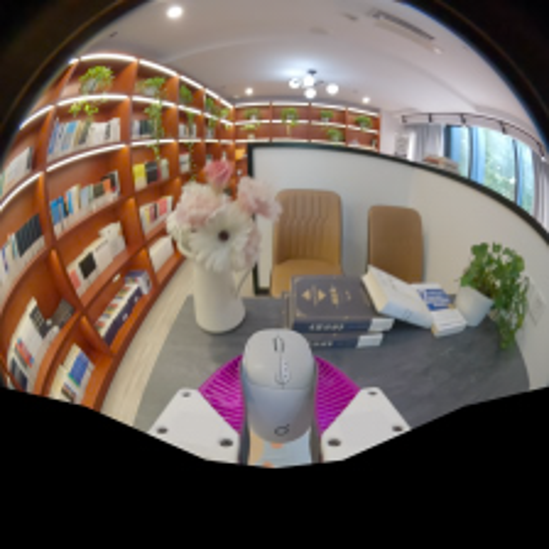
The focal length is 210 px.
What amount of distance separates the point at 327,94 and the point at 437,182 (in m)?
3.55

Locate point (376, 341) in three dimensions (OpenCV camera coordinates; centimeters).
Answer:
(23.3, 15.7, 43.8)

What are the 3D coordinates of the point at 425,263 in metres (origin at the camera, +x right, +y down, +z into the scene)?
(0.975, -0.068, 1.141)

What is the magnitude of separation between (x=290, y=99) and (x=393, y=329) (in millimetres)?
4615

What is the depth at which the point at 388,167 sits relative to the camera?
3.820 ft

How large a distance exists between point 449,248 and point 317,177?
919 mm

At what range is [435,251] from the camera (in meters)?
1.02

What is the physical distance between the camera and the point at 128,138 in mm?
1044

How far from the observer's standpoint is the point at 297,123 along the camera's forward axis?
11.836 ft

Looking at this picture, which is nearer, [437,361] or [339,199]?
[437,361]

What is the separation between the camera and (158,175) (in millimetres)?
1704

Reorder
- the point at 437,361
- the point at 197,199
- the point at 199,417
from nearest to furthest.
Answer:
the point at 199,417, the point at 197,199, the point at 437,361

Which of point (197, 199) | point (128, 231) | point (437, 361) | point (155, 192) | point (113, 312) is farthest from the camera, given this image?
point (155, 192)

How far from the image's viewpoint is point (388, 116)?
3.10 metres

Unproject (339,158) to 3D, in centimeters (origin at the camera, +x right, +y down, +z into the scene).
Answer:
(40.7, -73.2, 117.2)

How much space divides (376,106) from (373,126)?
509 millimetres

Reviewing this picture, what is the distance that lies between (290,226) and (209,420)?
1237mm

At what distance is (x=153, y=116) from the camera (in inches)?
49.54

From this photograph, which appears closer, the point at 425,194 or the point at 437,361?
the point at 437,361

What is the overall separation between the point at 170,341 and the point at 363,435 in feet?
1.64

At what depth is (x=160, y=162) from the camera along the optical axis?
1687 millimetres

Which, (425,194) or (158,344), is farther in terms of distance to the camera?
(158,344)

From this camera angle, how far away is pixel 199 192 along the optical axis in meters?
0.32
